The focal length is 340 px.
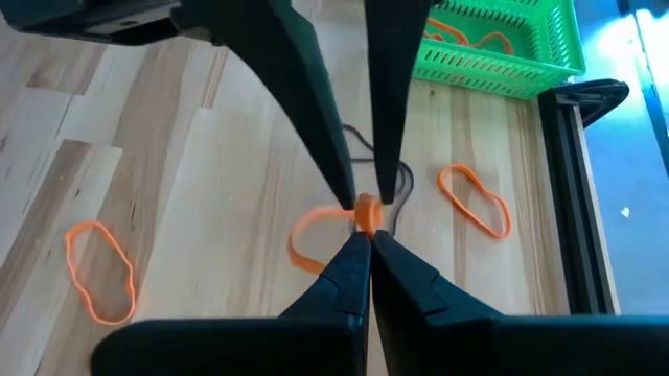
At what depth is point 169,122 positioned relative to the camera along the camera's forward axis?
0.894 feet

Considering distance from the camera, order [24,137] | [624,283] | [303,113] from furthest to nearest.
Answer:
[624,283]
[24,137]
[303,113]

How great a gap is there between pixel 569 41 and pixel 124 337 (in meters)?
0.382

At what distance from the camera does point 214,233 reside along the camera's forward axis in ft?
0.808

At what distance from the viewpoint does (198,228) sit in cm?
24.6

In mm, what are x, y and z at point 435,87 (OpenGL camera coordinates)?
(90, 96, -326)

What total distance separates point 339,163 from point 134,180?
0.206 m

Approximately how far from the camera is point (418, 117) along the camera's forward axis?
1.018 feet

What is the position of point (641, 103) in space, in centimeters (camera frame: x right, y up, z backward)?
(143.1, 39.8, -160.4)

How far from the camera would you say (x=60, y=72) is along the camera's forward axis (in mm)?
275

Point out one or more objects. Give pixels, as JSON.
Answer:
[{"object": "orange rubber band", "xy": [367, 212]}]

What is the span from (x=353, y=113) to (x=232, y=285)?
173 millimetres

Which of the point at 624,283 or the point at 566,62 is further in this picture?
the point at 624,283

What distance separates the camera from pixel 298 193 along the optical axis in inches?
10.50

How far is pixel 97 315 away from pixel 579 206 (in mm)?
366

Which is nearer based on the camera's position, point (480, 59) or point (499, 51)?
point (480, 59)

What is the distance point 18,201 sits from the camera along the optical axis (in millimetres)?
234

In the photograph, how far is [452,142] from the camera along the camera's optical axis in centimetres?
30.6
